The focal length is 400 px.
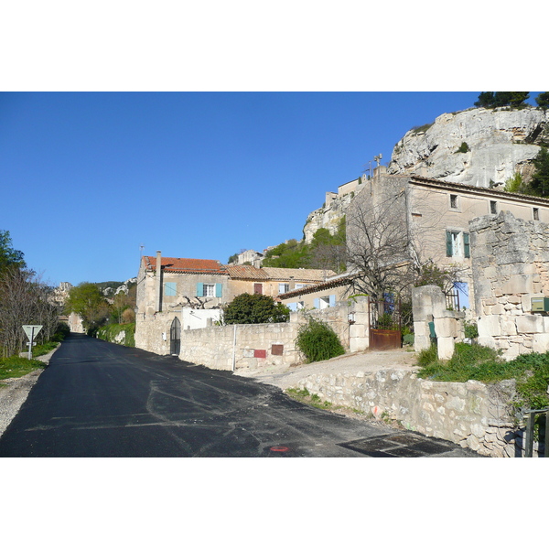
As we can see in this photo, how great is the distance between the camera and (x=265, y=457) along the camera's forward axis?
5367mm

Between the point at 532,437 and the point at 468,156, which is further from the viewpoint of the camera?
the point at 468,156

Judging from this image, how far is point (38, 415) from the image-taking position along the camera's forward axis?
26.9 feet

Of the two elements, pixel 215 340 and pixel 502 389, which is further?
pixel 215 340

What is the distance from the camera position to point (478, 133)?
5281 centimetres

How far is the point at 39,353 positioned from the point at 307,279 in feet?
71.2

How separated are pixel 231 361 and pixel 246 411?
7.87 metres

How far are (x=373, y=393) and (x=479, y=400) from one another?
238cm

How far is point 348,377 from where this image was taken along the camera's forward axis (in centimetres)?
855

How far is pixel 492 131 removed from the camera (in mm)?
51031

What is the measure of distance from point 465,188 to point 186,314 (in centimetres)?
1798

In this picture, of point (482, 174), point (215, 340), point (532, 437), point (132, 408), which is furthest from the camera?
point (482, 174)

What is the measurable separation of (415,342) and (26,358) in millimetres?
19722

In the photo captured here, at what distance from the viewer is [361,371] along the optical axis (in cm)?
835

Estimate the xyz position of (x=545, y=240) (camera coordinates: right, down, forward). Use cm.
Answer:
(494, -62, 730)

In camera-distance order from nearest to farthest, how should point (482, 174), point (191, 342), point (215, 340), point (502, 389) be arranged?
point (502, 389) < point (215, 340) < point (191, 342) < point (482, 174)

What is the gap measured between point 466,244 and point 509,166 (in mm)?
32694

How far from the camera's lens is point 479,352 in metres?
7.22

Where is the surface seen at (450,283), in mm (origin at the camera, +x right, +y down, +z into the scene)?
(7906, 390, 18016)

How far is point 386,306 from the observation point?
1491cm

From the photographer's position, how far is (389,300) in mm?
16188

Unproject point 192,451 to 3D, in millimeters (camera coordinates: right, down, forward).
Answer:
(-1139, 2462, 5582)

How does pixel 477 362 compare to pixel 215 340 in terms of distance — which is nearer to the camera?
pixel 477 362
